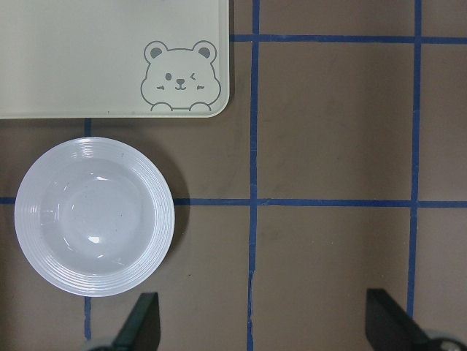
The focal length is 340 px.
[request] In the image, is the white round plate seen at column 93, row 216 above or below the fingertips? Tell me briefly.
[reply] In the image, the white round plate seen at column 93, row 216 is above the fingertips.
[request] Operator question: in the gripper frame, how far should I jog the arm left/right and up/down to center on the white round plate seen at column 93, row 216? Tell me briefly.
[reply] Shift 8.8 inches left and 1.6 inches down.
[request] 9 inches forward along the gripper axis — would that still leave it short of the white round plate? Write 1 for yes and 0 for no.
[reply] 1
